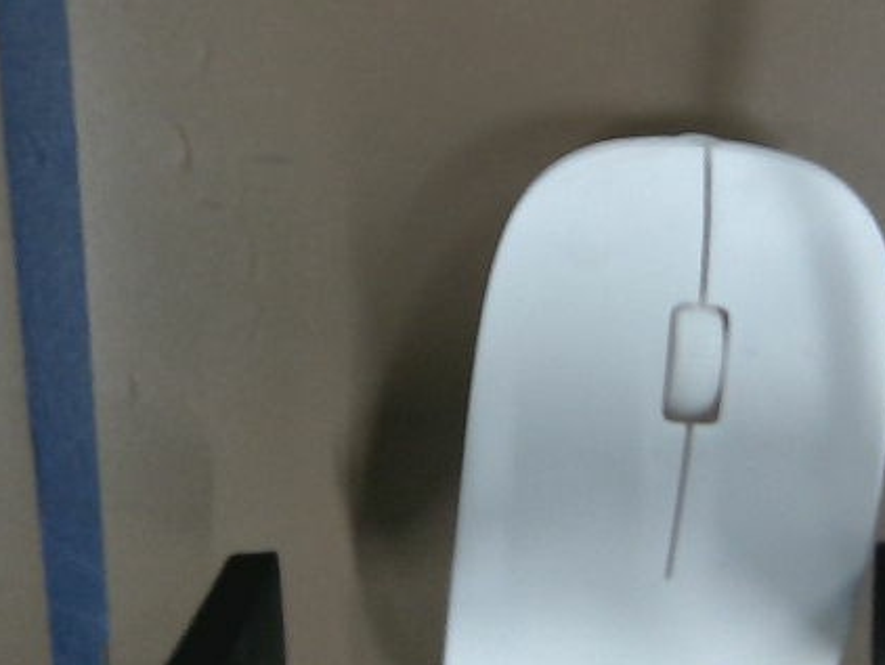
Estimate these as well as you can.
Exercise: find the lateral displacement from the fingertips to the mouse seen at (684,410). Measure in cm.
1.2cm to the right
